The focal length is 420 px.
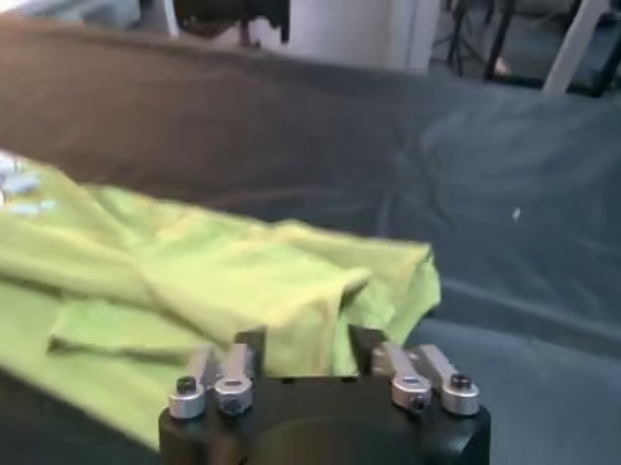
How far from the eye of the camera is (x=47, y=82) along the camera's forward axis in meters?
0.540

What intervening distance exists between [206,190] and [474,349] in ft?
0.856

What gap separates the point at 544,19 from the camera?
111.53 inches

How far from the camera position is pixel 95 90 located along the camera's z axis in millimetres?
526

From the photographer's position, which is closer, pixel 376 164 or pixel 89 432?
pixel 89 432

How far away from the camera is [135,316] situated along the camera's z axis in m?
0.276

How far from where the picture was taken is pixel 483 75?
222.8 cm

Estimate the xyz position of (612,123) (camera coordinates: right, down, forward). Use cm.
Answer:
(33.4, -12.1, 47.7)

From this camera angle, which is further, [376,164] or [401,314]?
[376,164]

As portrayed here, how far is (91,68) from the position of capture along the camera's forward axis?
570mm

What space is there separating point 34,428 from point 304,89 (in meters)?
0.444

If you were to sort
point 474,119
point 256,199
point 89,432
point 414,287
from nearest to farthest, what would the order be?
point 89,432 < point 414,287 < point 256,199 < point 474,119

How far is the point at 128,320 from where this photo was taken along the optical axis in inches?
10.77

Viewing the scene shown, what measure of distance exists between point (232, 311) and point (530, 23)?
10.737 ft

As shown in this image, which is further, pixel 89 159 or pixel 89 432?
pixel 89 159

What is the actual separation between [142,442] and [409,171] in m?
0.319

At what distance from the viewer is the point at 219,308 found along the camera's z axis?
0.256 metres

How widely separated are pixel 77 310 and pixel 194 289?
0.280ft

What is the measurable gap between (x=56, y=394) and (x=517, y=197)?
0.394m

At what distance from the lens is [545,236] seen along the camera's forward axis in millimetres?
351

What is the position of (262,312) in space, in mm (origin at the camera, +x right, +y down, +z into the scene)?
(-30, 49, 252)

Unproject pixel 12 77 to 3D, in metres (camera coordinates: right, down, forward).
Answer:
(-0.412, -0.214, 0.552)

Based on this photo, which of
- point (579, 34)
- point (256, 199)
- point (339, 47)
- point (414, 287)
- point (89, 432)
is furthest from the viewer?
point (339, 47)
